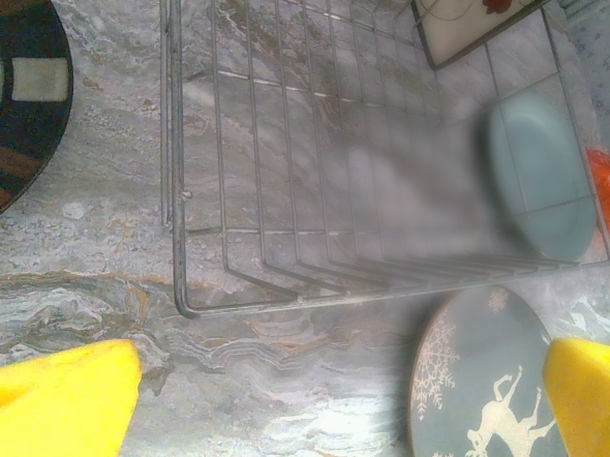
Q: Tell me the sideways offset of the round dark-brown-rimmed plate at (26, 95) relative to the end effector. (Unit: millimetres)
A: left: 170 millimeters
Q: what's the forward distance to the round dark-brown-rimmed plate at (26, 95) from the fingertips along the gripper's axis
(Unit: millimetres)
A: ~151 millimeters
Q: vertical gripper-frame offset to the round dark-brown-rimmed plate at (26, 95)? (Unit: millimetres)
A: up: 34 millimeters
